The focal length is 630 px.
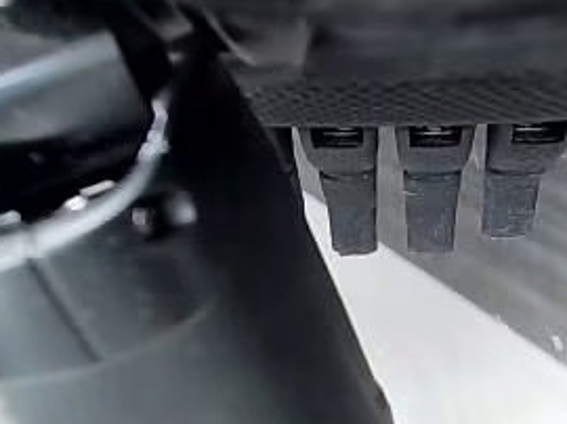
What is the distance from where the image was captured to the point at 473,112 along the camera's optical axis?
8.8 centimetres

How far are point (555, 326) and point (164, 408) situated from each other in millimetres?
645

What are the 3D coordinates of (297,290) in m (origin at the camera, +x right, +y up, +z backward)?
(0.001, -0.007, -0.058)

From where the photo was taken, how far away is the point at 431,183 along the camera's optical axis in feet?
0.493

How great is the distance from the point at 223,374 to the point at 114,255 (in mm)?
14

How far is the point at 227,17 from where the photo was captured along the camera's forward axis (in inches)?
2.33

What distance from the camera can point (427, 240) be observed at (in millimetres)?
178

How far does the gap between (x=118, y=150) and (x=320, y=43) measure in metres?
0.021

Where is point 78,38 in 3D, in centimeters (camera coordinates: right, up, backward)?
(-1.6, 1.3, -5.5)

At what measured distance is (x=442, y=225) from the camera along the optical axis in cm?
17.0

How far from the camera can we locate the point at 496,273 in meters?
0.680

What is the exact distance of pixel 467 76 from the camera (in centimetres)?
7.3

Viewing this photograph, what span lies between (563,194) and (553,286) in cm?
9.7

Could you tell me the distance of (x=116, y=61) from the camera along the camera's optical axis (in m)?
0.055

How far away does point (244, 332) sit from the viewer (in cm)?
5.5

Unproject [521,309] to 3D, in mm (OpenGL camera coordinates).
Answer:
(259, -105, -654)

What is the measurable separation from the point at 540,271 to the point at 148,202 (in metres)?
0.653

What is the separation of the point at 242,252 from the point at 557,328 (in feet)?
2.109
